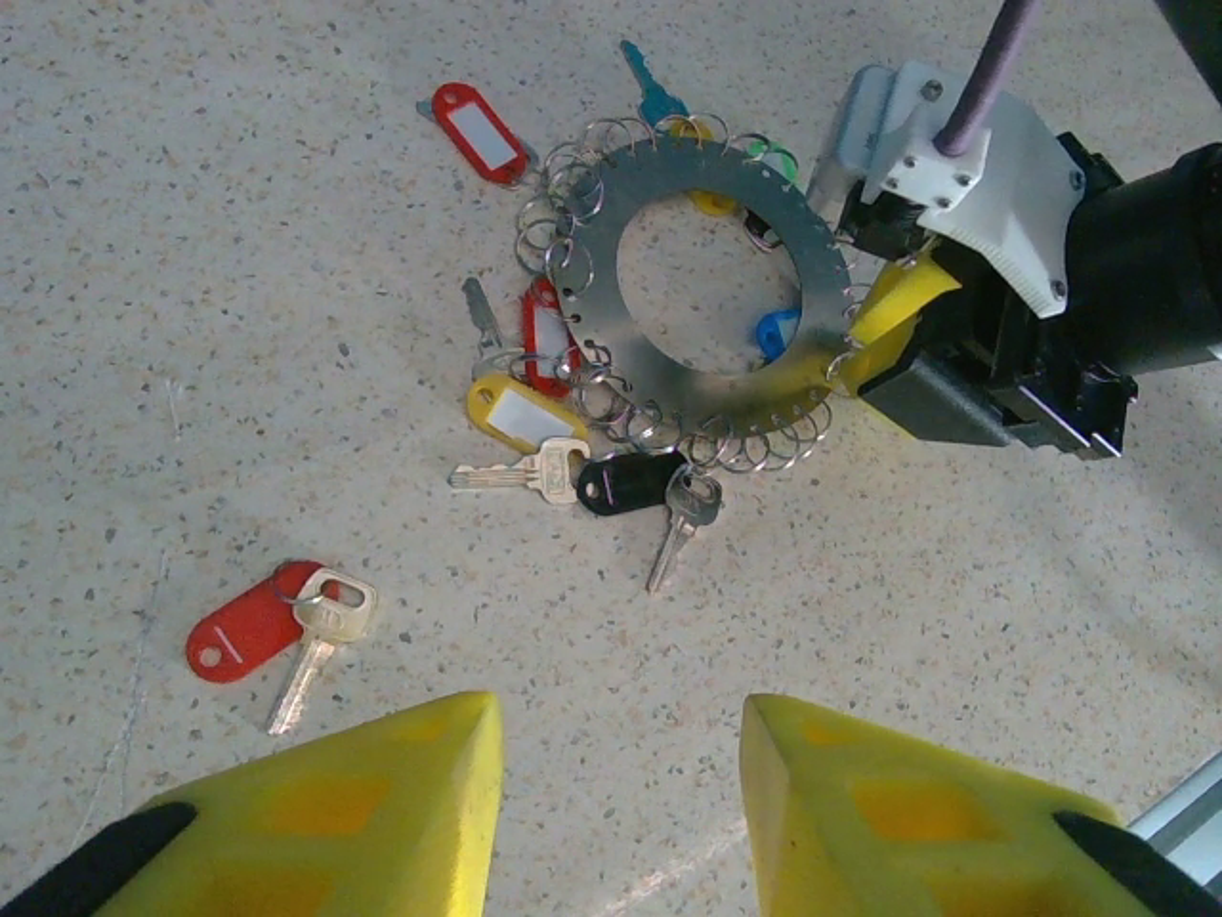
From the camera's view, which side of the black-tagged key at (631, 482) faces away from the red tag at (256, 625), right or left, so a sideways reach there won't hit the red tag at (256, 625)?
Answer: Right
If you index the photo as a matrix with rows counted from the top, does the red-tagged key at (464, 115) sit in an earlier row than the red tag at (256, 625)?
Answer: Yes
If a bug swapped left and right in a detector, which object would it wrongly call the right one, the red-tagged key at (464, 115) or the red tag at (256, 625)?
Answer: The red tag
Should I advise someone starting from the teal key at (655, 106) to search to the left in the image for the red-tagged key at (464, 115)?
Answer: Yes
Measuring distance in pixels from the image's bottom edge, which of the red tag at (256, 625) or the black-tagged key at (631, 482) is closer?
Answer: The red tag
